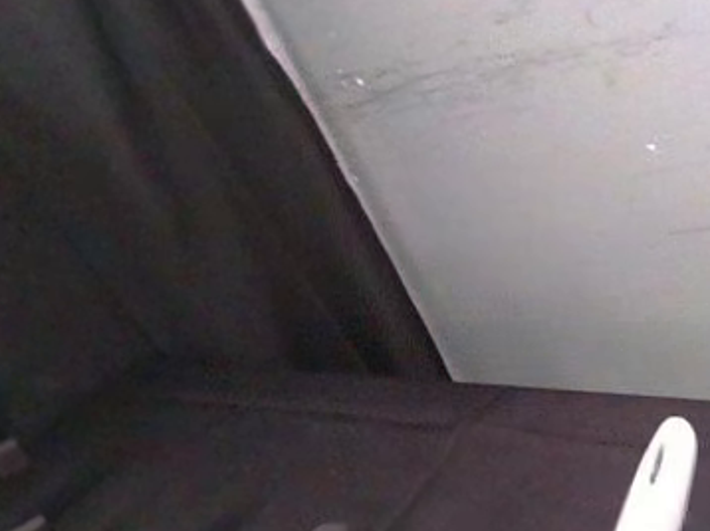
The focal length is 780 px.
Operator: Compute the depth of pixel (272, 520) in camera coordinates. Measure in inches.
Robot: approximately 20.9 in
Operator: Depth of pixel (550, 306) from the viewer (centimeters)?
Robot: approximately 89.8 cm
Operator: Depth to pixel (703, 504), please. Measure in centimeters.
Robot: approximately 35.3 cm
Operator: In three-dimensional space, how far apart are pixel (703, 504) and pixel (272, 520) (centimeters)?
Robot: approximately 28.6 cm
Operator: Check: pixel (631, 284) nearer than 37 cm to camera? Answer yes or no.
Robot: no
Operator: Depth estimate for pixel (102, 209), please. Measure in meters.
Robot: approximately 0.948 m
